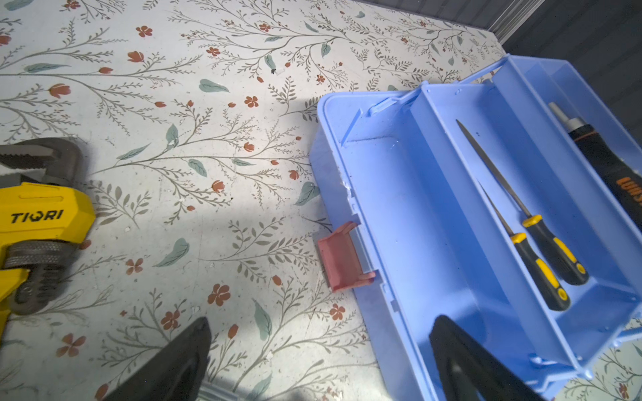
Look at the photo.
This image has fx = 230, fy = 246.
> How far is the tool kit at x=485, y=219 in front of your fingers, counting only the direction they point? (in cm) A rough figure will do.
9 cm
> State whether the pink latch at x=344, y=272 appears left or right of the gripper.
right
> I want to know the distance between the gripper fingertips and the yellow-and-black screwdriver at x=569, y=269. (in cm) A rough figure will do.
24 cm
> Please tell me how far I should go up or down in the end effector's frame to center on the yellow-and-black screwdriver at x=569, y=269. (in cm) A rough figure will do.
5 cm down
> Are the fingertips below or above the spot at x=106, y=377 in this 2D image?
above
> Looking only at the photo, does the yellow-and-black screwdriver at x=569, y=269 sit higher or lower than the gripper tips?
higher
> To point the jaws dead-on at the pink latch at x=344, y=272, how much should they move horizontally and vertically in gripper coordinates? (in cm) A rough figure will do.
2 cm right; 6 cm down
